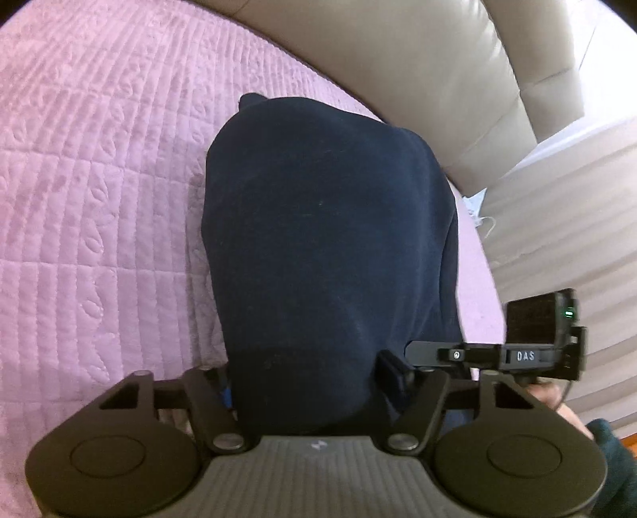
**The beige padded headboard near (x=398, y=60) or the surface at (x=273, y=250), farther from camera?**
beige padded headboard near (x=398, y=60)

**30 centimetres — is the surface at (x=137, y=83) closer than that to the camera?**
yes

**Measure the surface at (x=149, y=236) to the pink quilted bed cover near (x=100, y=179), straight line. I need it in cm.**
5.0

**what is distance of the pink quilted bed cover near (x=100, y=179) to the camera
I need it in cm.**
13.4

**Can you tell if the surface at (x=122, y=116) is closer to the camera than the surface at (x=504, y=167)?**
yes

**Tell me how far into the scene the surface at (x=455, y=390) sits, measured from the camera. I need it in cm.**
8.5

